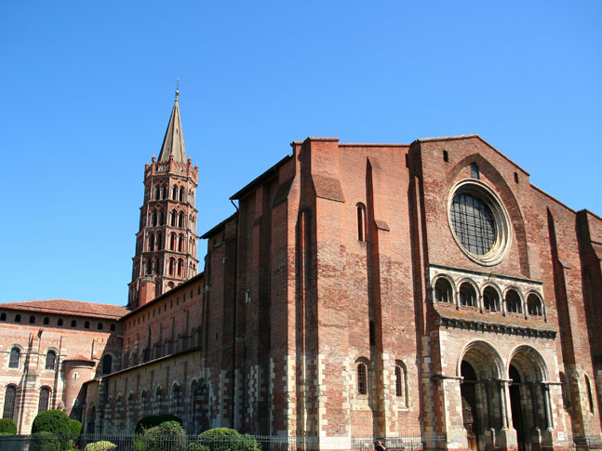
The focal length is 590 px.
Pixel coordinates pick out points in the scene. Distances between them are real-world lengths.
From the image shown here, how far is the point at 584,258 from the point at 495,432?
12902 mm

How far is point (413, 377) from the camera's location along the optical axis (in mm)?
25319

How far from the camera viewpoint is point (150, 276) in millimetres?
64854

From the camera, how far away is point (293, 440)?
2219cm

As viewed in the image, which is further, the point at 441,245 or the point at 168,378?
the point at 168,378

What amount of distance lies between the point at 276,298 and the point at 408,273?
6333 millimetres

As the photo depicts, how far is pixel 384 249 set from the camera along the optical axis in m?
26.0

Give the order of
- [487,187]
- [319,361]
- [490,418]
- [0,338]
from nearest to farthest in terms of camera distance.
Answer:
[319,361] < [490,418] < [487,187] < [0,338]

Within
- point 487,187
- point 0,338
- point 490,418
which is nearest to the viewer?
point 490,418

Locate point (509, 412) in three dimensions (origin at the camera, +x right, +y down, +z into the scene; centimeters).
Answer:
(930, 834, 2633)

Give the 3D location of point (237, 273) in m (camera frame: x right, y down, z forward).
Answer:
(-3.26, 2.49, 30.15)

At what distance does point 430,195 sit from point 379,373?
30.0ft

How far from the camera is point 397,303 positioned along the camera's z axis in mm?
25981

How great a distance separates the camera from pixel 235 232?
31.6 meters

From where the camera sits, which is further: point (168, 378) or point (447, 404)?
point (168, 378)

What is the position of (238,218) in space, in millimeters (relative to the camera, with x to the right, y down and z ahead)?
(-3346, -349, 31417)

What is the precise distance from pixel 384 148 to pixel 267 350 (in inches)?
434

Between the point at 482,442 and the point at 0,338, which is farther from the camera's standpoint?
the point at 0,338

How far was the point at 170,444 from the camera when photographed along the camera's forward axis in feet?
67.3

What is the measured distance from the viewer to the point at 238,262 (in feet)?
99.3

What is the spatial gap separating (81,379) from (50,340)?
474 centimetres

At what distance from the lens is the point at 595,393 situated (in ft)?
101

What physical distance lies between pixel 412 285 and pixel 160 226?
45998 mm
